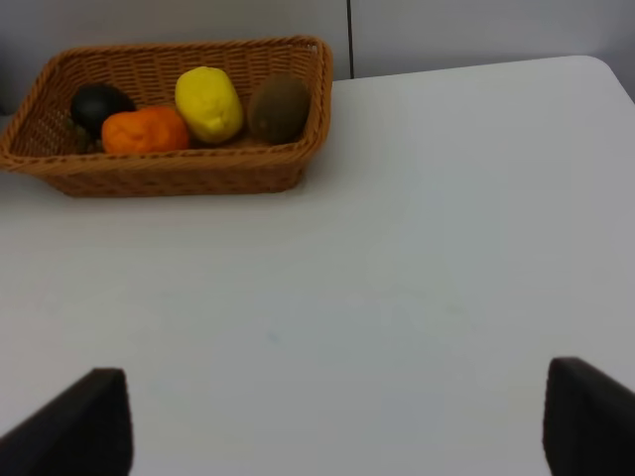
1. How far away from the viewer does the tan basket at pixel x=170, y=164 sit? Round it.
19 inches
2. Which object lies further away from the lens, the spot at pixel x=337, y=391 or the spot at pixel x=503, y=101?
The spot at pixel x=503, y=101
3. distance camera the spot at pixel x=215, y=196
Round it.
22 inches
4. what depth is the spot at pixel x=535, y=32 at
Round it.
25 inches
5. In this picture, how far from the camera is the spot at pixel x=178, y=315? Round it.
18 inches
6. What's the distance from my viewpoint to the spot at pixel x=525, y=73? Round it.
25 inches
